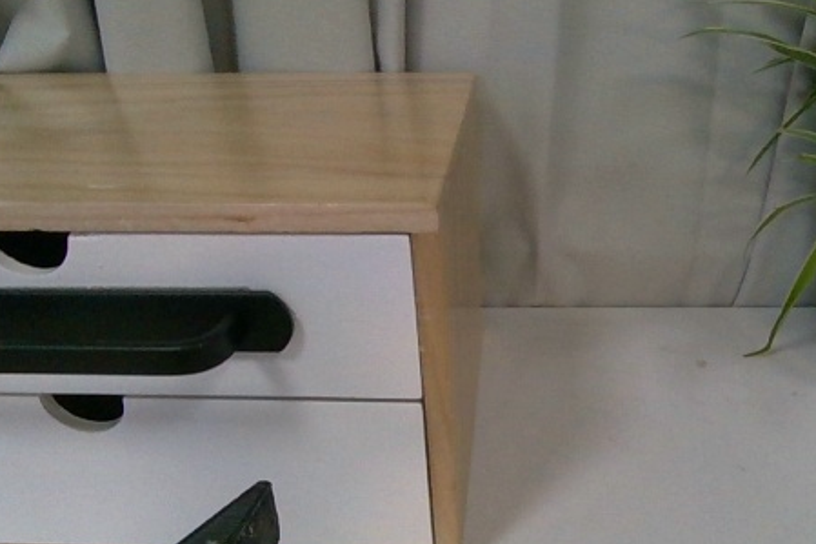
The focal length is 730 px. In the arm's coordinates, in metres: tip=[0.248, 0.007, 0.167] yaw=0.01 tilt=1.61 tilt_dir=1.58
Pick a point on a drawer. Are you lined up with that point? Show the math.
Drawer: at (346, 282)
Spot straight below the gripper: below the image
Error right in the image ≈ -0.072 m
Error up in the image ≈ 0.194 m
Image right, in the arm's axes = (cos(yaw), sin(yaw)) = (cos(0.01), sin(0.01)) = (1.000, 0.010)
Image up, in the arm's axes = (-sin(yaw), cos(yaw)) = (-0.010, 1.000)
Move = error right × image right + error up × image up = -0.072 × (1.000, 0.010) + 0.194 × (-0.010, 1.000) = (-0.074, 0.193) m
New position = tip + move = (0.248, 0.007) + (-0.074, 0.193) = (0.174, 0.200) m
Length of the move = √((-0.074)² + 0.193²) = 0.207 m
Lined up (within 0.02 m)? 0.207 ≥ 0.02, so no
